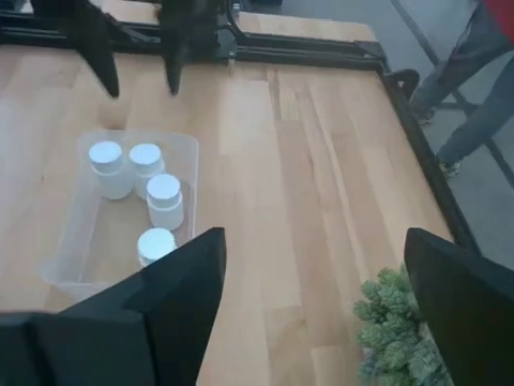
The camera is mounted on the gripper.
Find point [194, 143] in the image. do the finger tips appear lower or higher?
lower

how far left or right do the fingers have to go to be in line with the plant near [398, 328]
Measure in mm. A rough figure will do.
right: 95 millimeters

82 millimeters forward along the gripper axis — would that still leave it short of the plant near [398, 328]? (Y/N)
Y

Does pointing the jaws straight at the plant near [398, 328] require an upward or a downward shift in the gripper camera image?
down

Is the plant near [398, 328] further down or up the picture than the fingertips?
down

